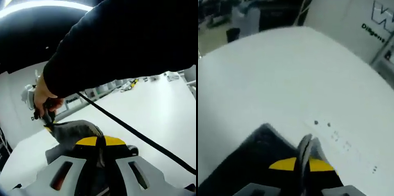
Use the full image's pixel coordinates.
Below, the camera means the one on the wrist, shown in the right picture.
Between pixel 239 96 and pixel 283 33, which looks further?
pixel 283 33

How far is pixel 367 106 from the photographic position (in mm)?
349

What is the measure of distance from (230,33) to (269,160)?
2.22m

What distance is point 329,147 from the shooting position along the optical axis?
0.759ft

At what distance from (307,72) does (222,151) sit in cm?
33.9

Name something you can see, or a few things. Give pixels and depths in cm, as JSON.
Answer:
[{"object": "table", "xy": [256, 78], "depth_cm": 30.1}, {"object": "towel", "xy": [240, 179], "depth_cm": 13.9}]

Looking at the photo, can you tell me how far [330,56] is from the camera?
0.49 m

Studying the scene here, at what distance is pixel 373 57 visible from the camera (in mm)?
1764

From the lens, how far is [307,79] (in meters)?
0.34

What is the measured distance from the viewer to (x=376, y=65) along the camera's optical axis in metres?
1.76

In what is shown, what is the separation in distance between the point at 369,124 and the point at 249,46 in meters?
0.54

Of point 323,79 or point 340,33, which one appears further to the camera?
point 340,33

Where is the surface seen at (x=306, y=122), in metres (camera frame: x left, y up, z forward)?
(-0.026, -0.059, 0.257)

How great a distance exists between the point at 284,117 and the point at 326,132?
0.11m

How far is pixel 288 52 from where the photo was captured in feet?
1.37

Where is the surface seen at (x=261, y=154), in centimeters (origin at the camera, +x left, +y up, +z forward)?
(6.5, -10.4, 17.7)

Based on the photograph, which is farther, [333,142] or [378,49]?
[378,49]

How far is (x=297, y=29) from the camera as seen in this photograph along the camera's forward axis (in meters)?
0.62
